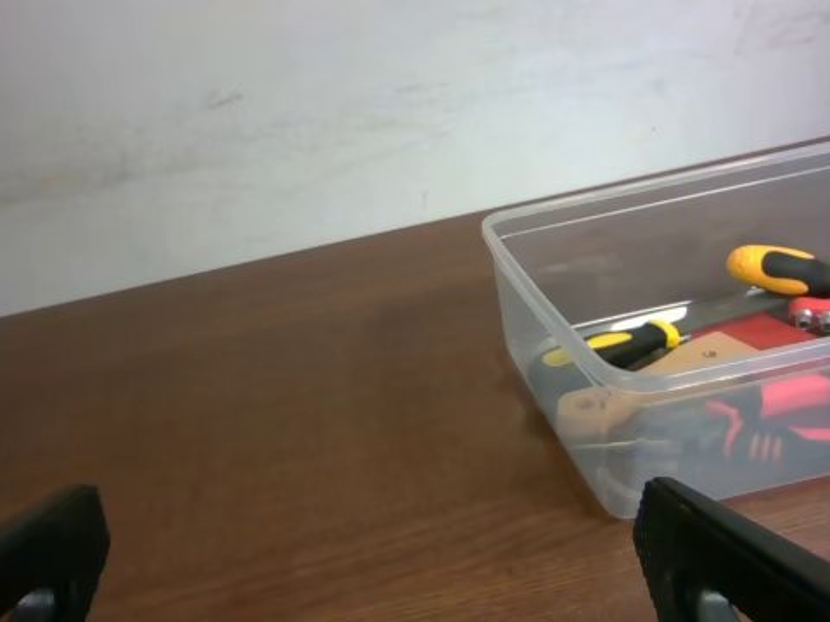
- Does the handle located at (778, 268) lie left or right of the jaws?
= right
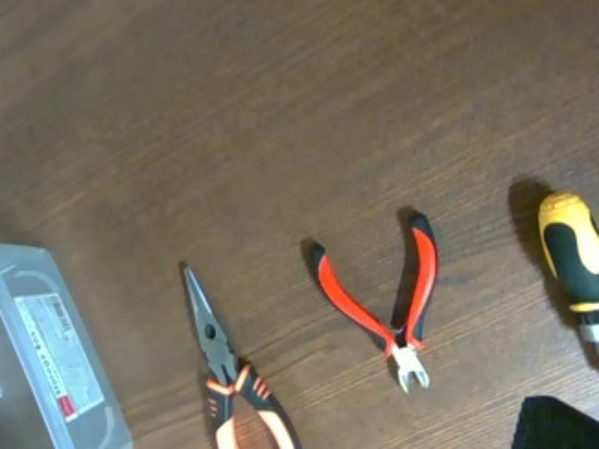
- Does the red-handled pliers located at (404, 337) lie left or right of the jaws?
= right
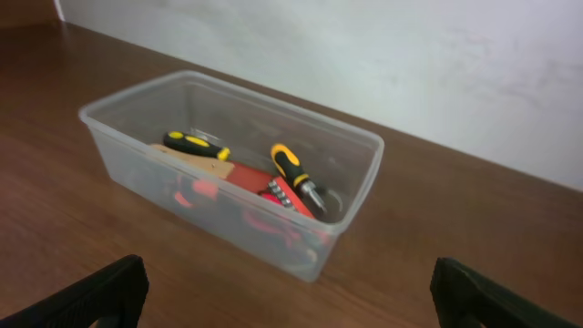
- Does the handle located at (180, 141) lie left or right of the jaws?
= left
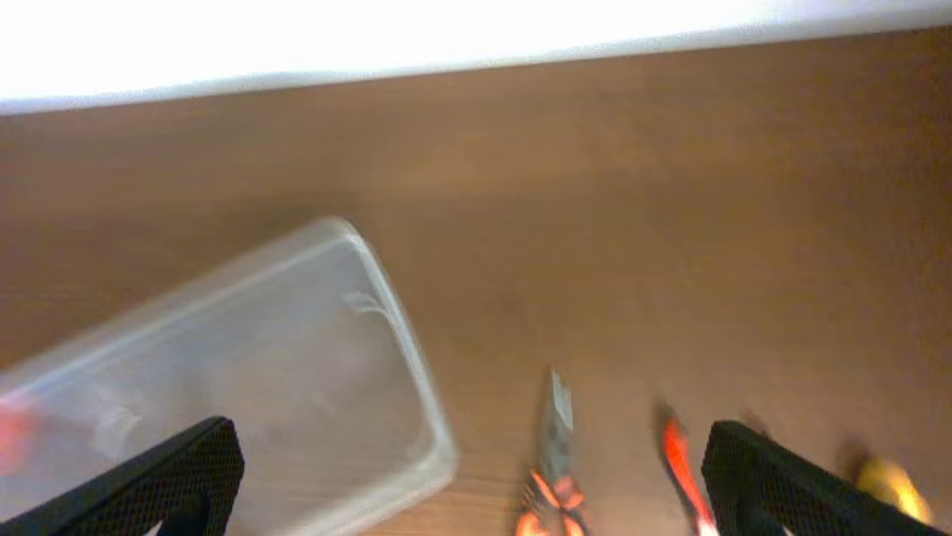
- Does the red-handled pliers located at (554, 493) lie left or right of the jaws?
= right
